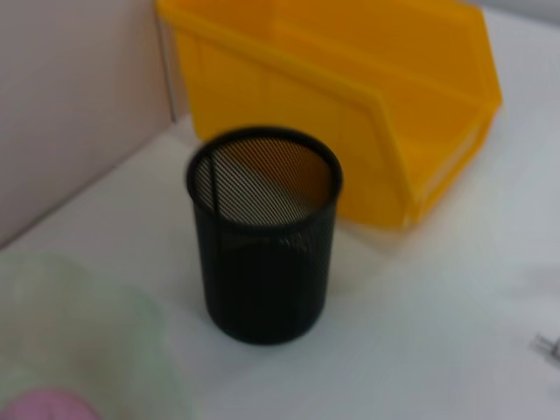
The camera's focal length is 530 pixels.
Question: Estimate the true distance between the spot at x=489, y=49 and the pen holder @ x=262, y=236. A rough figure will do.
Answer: I get 0.24 m.

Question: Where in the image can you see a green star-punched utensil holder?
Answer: I can't spot any green star-punched utensil holder.

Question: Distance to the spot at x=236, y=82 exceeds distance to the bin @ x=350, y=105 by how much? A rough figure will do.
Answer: Something like 0.06 m.

